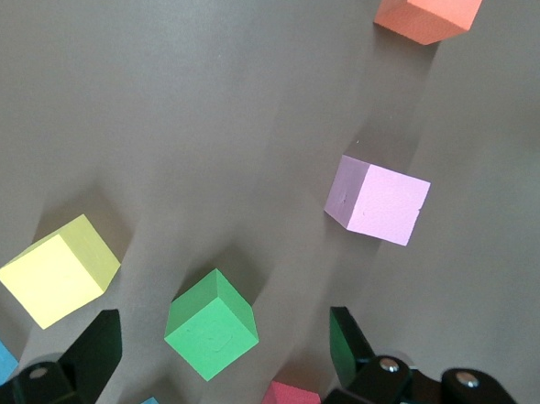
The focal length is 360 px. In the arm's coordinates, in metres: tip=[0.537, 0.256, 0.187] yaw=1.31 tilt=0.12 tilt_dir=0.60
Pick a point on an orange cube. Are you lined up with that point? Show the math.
Orange cube: at (435, 2)
Where the gripper would land: (218, 209)
Error right in the picture ≈ 0.175 m
Error up in the picture ≈ 0.178 m
Picture right, in the arm's axes = (cos(yaw), sin(yaw)) = (cos(1.31), sin(1.31)) = (0.258, 0.966)
Picture up, in the arm's axes = (-sin(yaw), cos(yaw)) = (-0.966, 0.258)
Move = error right × picture right + error up × picture up = 0.175 × (0.258, 0.966) + 0.178 × (-0.966, 0.258) = (-0.127, 0.215) m
New position = tip + move = (0.537, 0.256) + (-0.127, 0.215) = (0.410, 0.471) m
Distance to move = √((-0.127)² + 0.215²) = 0.250 m
Lined up (within 0.02 m)? 0.250 ≥ 0.02, so no
